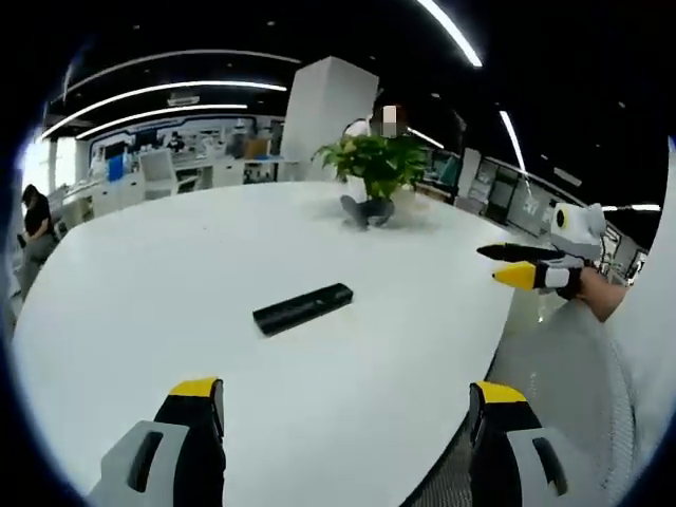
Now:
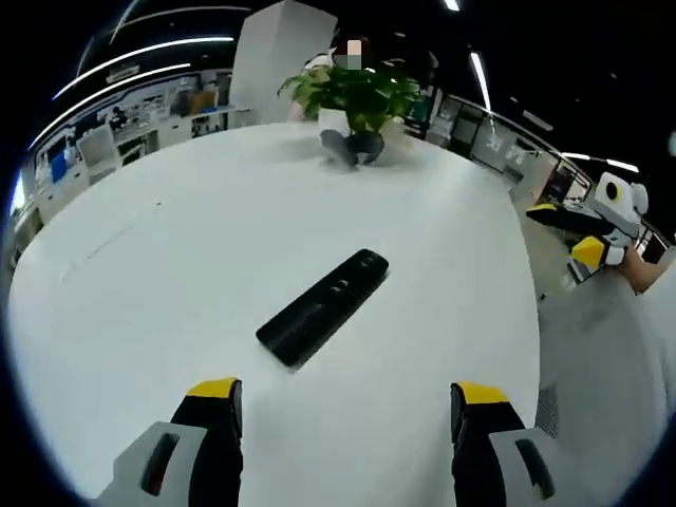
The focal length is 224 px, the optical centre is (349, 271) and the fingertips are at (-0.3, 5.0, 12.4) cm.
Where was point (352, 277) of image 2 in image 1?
[326, 300]
